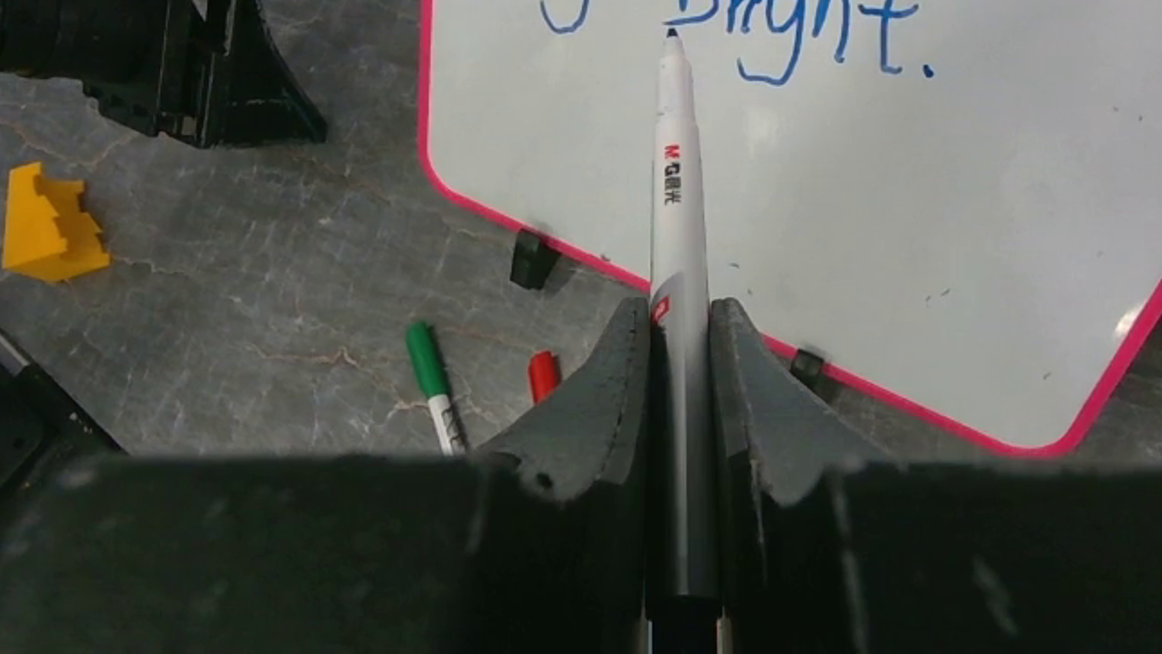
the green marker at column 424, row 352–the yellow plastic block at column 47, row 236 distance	9 in
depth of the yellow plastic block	17 in
